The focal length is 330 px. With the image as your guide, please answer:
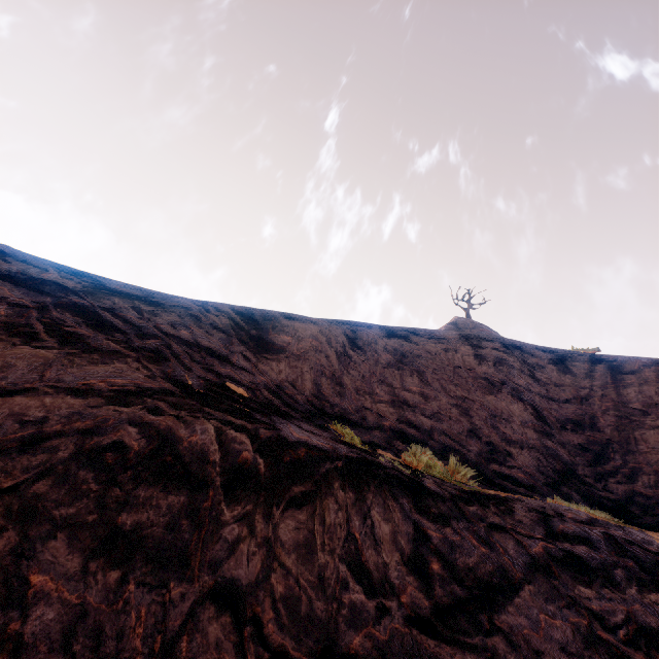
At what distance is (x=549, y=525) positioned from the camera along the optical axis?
429 cm

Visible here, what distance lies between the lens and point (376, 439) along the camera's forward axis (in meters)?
6.52

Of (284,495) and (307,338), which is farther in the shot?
(307,338)

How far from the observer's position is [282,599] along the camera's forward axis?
239 cm

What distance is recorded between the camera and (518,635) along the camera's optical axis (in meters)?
2.79

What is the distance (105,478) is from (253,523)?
1166 millimetres

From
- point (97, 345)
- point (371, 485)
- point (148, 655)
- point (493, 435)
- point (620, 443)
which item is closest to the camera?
point (148, 655)

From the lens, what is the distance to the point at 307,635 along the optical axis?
2283 millimetres

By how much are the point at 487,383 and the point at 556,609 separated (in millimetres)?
7098

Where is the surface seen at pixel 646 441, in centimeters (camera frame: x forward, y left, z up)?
(839, -806, -284)

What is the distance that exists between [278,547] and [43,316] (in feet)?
12.8

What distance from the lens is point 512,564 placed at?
11.4 ft

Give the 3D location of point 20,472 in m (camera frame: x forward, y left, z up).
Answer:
(2.25, 2.11, -0.97)

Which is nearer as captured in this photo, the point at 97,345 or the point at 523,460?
the point at 97,345

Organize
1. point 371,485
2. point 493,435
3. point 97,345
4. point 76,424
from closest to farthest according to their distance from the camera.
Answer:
point 76,424 < point 371,485 < point 97,345 < point 493,435

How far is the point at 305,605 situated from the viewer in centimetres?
243

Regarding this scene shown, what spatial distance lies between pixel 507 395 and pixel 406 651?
27.4 feet

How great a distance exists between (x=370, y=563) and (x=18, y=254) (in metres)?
6.87

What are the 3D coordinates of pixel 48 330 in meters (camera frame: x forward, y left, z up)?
(3.87, 3.30, -0.01)

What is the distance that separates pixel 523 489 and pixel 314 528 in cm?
569

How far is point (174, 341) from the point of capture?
5.23m

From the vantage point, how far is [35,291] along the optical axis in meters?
4.47

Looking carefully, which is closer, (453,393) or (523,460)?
(523,460)
